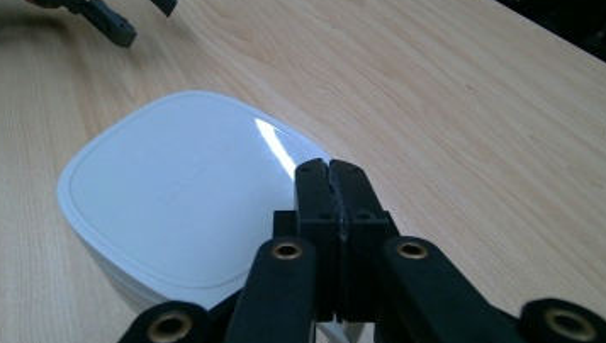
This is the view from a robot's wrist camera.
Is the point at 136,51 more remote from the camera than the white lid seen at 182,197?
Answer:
yes
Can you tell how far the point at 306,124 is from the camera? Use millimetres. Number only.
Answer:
310
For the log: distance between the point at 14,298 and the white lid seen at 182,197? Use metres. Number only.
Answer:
0.165
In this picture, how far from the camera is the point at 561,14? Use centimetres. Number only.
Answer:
175.8
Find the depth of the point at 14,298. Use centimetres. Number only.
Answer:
20.2
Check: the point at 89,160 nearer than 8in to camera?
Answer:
yes
